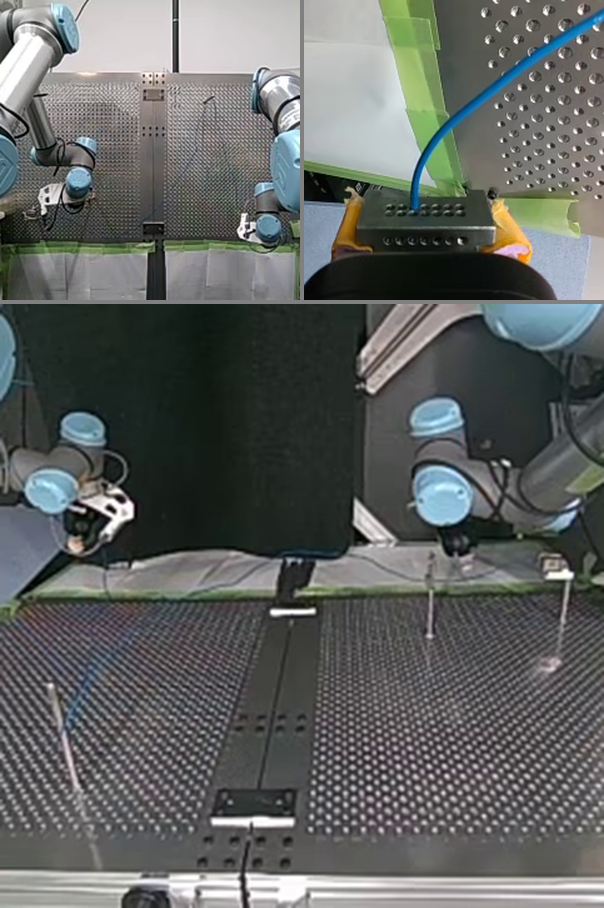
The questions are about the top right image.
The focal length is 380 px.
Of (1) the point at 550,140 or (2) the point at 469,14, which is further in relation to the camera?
(1) the point at 550,140

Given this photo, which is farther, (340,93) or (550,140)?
(340,93)

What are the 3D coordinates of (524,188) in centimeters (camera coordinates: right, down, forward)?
(7.0, 3.8, 38.2)

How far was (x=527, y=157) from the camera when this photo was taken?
353 mm

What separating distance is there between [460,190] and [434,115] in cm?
10.9

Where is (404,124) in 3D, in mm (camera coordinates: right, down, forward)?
(-49, -26, 374)

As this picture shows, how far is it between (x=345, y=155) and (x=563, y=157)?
0.881ft

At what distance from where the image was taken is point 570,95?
283 mm

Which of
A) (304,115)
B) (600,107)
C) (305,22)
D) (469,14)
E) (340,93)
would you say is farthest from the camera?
(304,115)

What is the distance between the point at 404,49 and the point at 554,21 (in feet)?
0.382

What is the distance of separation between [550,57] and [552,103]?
41mm

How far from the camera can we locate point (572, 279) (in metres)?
0.497

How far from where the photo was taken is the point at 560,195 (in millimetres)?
371

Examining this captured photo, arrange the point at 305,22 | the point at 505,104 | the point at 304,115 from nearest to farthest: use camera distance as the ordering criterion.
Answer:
the point at 505,104
the point at 305,22
the point at 304,115

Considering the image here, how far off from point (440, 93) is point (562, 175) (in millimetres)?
132

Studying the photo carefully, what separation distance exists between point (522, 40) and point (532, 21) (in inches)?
0.64

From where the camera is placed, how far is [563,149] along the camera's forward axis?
32.5cm

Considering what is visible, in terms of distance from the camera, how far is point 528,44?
0.264 meters

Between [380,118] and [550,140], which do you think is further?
[380,118]

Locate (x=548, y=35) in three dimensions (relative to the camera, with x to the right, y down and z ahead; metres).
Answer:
(0.061, -0.074, 0.255)

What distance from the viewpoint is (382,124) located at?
1.277 feet

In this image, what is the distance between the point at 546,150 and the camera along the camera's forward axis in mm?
333

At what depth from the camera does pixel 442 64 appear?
0.989 ft
